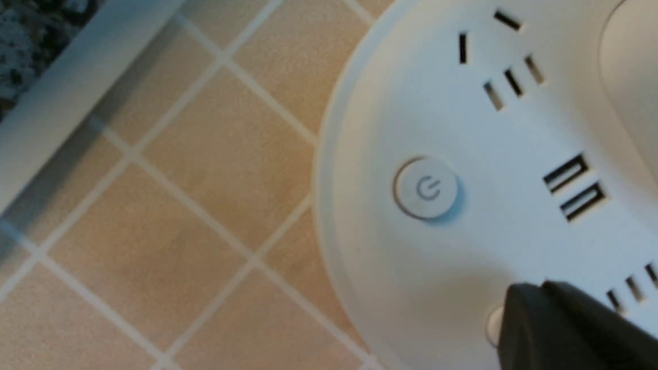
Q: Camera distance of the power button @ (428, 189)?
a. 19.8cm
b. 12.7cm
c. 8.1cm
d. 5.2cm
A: b
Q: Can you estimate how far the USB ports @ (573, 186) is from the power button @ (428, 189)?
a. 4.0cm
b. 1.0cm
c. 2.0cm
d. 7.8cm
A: a
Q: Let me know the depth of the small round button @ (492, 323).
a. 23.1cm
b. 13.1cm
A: b
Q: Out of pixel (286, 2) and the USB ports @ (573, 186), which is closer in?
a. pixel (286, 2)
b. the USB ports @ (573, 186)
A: b
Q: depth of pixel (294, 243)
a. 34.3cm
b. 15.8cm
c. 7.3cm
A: b
